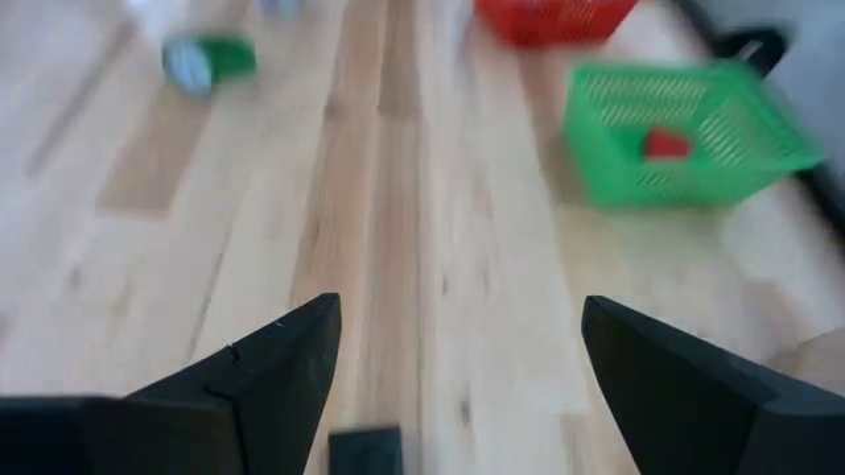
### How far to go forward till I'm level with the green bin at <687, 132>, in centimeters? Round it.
Approx. 30 centimeters

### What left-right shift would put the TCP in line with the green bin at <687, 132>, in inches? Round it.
9 inches to the right

